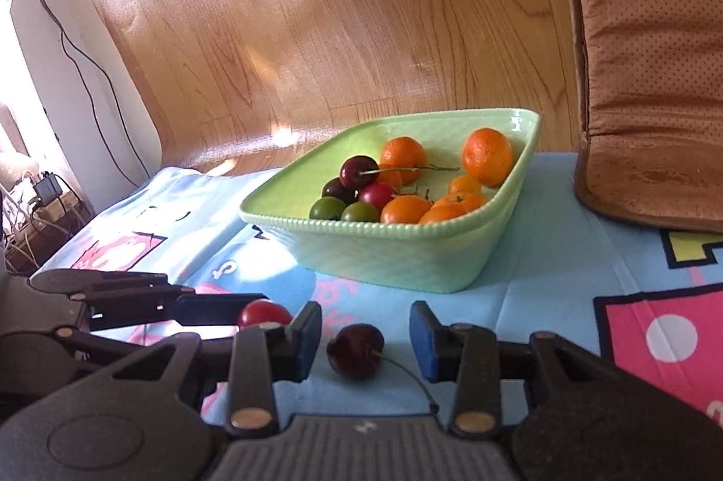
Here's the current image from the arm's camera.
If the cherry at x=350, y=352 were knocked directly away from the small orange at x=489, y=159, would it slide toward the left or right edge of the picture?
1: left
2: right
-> 1
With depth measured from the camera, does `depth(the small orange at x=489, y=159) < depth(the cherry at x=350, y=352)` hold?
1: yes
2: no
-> 2
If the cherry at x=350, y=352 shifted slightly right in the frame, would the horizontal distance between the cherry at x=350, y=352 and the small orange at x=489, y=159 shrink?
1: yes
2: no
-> 1
